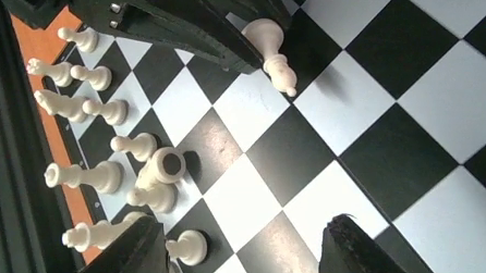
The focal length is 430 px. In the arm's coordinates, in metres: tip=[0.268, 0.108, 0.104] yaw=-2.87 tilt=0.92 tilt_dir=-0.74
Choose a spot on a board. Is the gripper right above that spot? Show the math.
Board: pixel (432, 126)
Going straight down, the gripper lands at: (367, 231)
Error right in the image ≈ 0.027 m
Error up in the image ≈ 0.037 m
Image right, in the arm's axes = (cos(yaw), sin(yaw)) = (cos(-2.87), sin(-2.87)) = (-0.963, -0.268)
Image up, in the arm's axes = (-sin(yaw), cos(yaw)) = (0.268, -0.963)
Move = error right * image right + error up * image up = 0.027 * (-0.963, -0.268) + 0.037 * (0.268, -0.963) = (-0.016, -0.043) m
Goal = tip + move = (0.268, 0.108) + (-0.016, -0.043) = (0.252, 0.065) m
Length of the move = sqrt((-0.016)^2 + (-0.043)^2) = 0.046 m
Lined up (within 0.02 m)? 0.046 >= 0.02, so no
